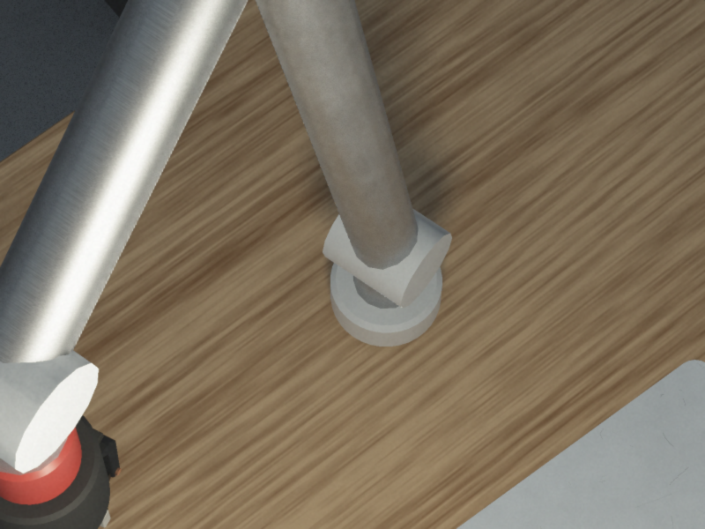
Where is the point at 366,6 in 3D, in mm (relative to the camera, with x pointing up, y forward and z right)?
(199, 1742, 11)

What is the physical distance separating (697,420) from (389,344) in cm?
22.6

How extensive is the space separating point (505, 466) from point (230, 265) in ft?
0.82

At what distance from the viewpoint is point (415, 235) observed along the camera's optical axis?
1.51m

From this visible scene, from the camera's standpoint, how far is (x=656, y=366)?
5.327 ft

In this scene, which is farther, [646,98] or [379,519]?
[646,98]

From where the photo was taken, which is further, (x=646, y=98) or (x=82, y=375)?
(x=646, y=98)

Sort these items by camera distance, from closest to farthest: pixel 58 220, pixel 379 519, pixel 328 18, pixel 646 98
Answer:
1. pixel 58 220
2. pixel 328 18
3. pixel 379 519
4. pixel 646 98

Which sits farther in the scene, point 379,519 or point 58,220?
point 379,519

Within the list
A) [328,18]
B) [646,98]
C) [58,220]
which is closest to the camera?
[58,220]

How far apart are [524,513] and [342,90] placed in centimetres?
48.8

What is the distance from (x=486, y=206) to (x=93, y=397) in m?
0.32

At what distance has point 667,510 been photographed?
1.58m

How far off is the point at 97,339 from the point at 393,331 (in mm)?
216

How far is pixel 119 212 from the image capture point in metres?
1.01

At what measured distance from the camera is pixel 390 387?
1618 mm

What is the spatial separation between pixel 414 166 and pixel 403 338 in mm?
145

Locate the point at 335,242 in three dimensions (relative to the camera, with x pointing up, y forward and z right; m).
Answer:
(0.015, 1.542, -0.012)

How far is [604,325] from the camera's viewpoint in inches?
64.42

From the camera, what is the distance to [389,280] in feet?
5.03

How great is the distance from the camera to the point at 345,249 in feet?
5.05

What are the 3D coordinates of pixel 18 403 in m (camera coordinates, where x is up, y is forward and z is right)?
(-0.063, 1.027, -0.152)

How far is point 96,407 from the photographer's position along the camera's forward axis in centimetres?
161.2
